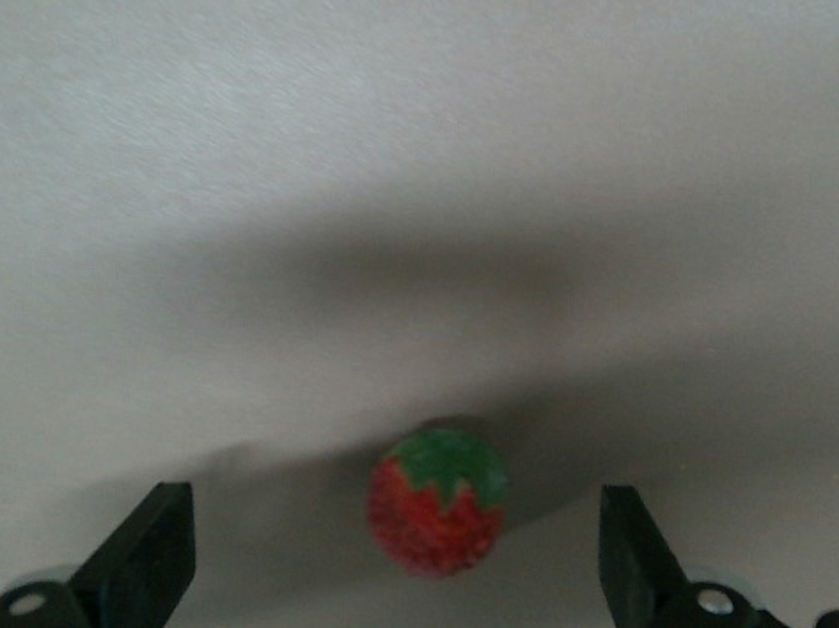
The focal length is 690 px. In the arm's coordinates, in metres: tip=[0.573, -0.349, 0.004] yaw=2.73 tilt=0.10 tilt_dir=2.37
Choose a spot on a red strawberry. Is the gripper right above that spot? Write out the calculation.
Red strawberry: pixel (439, 488)
Where the gripper would land: (398, 500)
Offset right in the picture ≈ 0.008 m
Offset up in the picture ≈ 0.011 m
Picture right, in the arm's axes = (cos(yaw), sin(yaw)) = (cos(2.73), sin(2.73)) = (-0.916, 0.400)
Picture up, in the arm's axes = (-sin(yaw), cos(yaw)) = (-0.400, -0.916)
Move = offset right × picture right + offset up × picture up = 0.008 × (-0.916, 0.400) + 0.011 × (-0.400, -0.916) = (-0.012, -0.007) m
Goal = tip + move = (0.573, -0.349) + (-0.012, -0.007) = (0.561, -0.356) m
Distance to move = √((-0.012)² + (-0.007)²) = 0.014 m
Lined up (within 0.02 m)? 0.014 < 0.02, so yes
